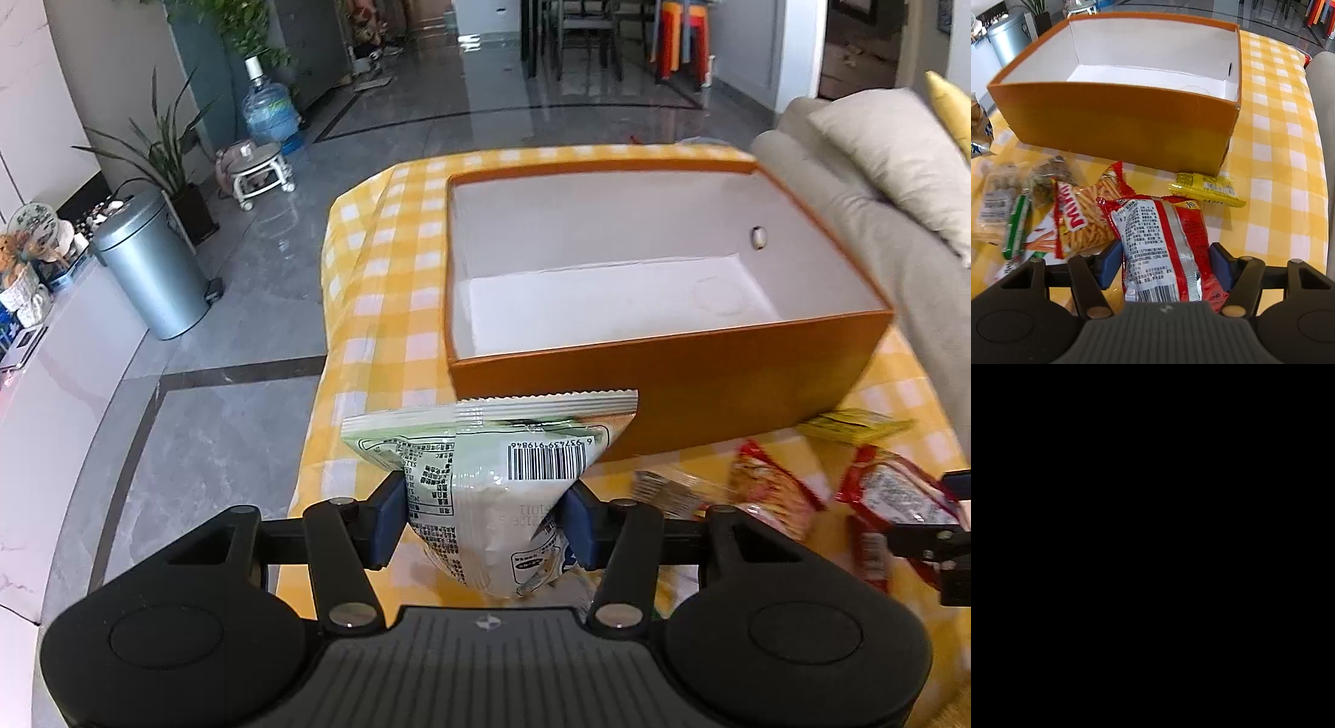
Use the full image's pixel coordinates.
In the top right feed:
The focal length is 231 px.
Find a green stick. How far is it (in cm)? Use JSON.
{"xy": [1016, 227], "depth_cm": 20.6}
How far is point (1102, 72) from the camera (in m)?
0.370
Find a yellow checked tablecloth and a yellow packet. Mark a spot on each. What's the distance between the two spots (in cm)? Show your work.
Yellow checked tablecloth: at (1277, 145), depth ~ 29.6 cm
Yellow packet: at (1206, 189), depth ~ 23.2 cm
Gap in the image plane ~ 13.3 cm
Depth gap = 29.6 - 23.2 = 6.4 cm
Distance = sqrt(gap in the image plane**2 + depth gap**2) = sqrt(13.3**2 + 6.4**2) = 14.8 cm
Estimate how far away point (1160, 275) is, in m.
0.117
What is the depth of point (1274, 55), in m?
0.438
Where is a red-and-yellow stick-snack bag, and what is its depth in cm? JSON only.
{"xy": [1085, 212], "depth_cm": 19.9}
